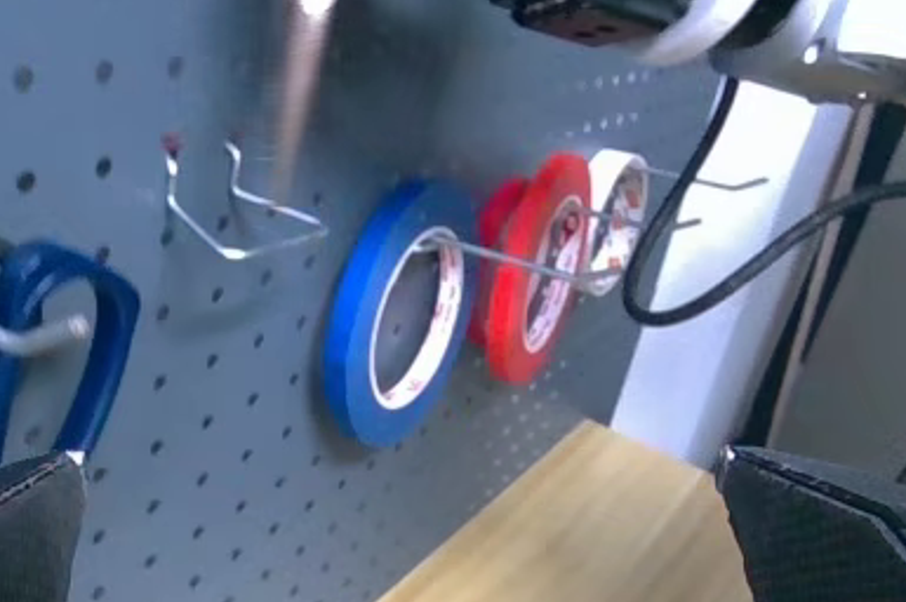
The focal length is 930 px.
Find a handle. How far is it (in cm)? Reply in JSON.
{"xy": [34, 266], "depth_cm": 20.0}
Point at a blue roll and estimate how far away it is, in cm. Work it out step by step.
Position in the image: (427, 208)
Edges: (358, 439), (444, 182)
Size in pixels = √((444 - 358)² + (439 - 182)²) = 271 px
Actual size ≈ 11.2 cm
Distance = focal length × actual size / size in pixels = 930 × 11.2 / 271 = 38.4 cm
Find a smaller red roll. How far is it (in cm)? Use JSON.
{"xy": [495, 217], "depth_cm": 44.1}
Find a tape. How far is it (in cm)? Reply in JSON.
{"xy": [547, 231], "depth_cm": 46.3}
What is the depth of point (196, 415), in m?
0.329
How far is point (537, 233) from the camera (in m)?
0.451
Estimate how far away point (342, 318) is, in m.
0.358
